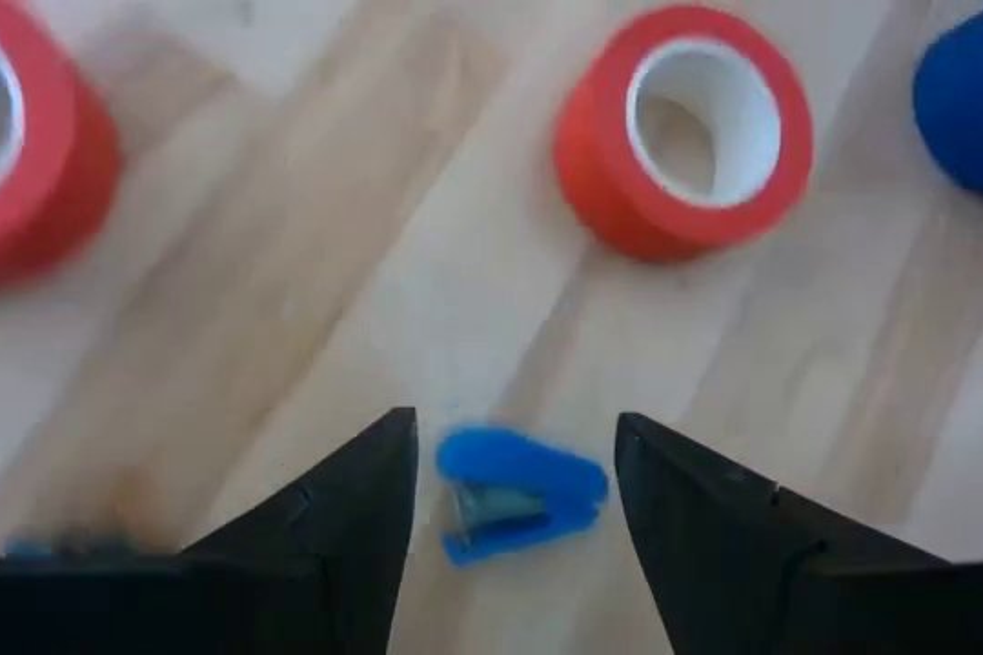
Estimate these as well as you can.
Seen from the camera, is the motion right or left when the hand shifts sideways from where the blue stapler is to where the red tape roll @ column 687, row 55 is? Answer: right
Which way does the blue stapler slide in the picture if it's pulled away from the red tape roll, right or left? Answer: left
If you spun the picture half a turn, which of the blue stapler or the red tape roll would sit higher in the frame? Answer: the blue stapler
If you read the image row by row starting at the top edge, which of the red tape roll or the blue stapler comes up first? Answer: the red tape roll
